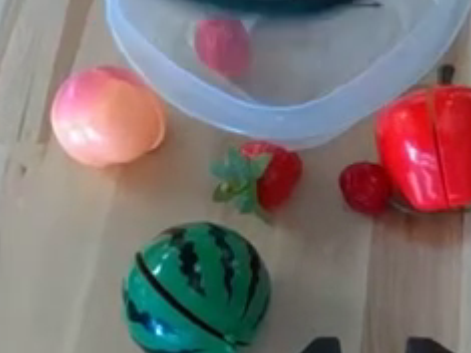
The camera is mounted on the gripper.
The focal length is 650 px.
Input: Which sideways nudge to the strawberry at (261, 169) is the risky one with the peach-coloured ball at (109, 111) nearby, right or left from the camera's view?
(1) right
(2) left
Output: (2)
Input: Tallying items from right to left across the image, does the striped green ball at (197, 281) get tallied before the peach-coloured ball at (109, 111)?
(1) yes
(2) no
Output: (1)
